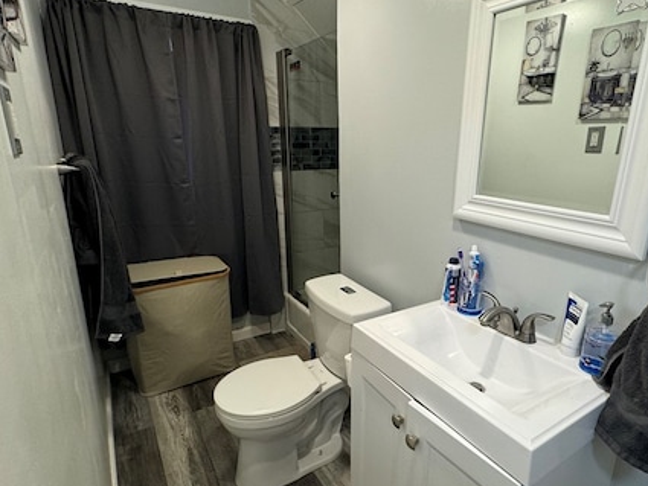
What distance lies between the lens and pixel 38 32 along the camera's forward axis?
1.99 m

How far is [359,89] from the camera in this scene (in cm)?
173

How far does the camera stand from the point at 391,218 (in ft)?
5.42

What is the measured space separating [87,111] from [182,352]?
1.36 meters

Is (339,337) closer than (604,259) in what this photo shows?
No

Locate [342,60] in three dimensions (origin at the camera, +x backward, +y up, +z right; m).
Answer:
(-1.83, 0.83, 0.10)

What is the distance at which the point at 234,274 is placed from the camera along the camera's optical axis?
2747 millimetres

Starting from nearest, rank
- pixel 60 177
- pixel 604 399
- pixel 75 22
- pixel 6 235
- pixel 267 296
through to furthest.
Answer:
pixel 6 235 < pixel 604 399 < pixel 60 177 < pixel 75 22 < pixel 267 296

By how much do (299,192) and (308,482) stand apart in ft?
5.70

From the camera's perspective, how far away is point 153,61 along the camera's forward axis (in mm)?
2295

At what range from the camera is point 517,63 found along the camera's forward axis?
1054 mm

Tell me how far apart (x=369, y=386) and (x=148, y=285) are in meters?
1.43

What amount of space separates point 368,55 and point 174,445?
200cm

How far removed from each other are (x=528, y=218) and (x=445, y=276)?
36cm

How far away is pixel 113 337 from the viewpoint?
177 cm

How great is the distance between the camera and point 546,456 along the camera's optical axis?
72cm

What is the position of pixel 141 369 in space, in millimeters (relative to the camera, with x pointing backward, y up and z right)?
(-2266, -698, -981)

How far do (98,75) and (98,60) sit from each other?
8 cm

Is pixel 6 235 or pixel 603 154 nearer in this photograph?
pixel 6 235

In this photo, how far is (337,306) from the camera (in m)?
1.66

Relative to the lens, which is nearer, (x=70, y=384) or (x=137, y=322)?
(x=70, y=384)

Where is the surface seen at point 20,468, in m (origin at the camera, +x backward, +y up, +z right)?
(-0.55, -0.29, -0.39)

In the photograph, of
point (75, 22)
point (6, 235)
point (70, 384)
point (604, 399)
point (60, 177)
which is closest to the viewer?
point (6, 235)
